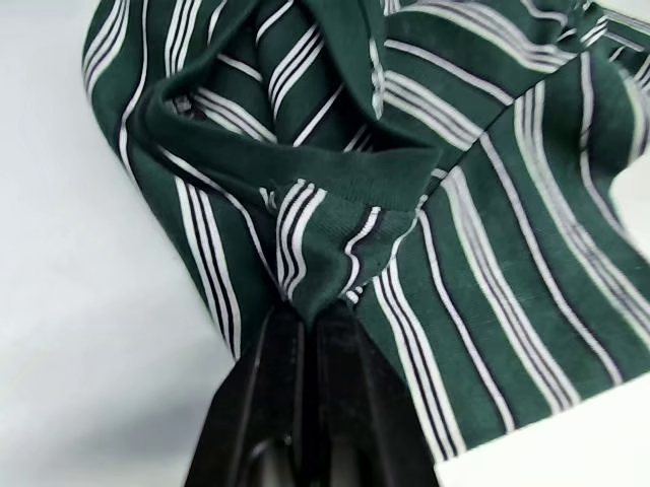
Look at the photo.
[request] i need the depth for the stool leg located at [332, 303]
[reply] not in view
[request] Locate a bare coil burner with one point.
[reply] no bare coil burner in this image
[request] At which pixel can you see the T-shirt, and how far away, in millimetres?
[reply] [336, 254], 84 mm
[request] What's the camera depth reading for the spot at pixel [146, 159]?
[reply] 118 mm
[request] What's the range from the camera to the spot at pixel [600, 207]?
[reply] 126 mm
